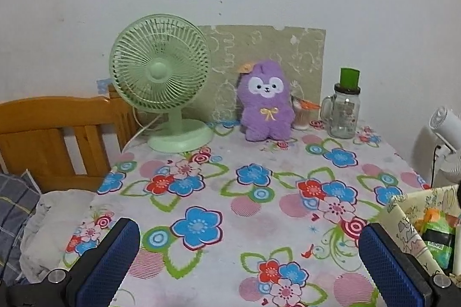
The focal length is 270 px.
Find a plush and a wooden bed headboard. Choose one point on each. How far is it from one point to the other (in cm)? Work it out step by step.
Plush: pixel (262, 88), depth: about 66.4 cm
Wooden bed headboard: pixel (26, 127), depth: about 69.1 cm
Gap in the image plane: about 82.4 cm
Depth gap = 69.1 - 66.4 = 2.7 cm
Total distance = sqrt(gap in the image plane^2 + depth gap^2) = sqrt(82.4^2 + 2.7^2) = 82.4 cm
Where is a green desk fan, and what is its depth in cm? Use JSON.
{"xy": [160, 65], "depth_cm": 47.7}
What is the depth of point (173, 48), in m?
0.47
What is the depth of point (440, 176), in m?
0.82
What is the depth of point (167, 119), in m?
0.78
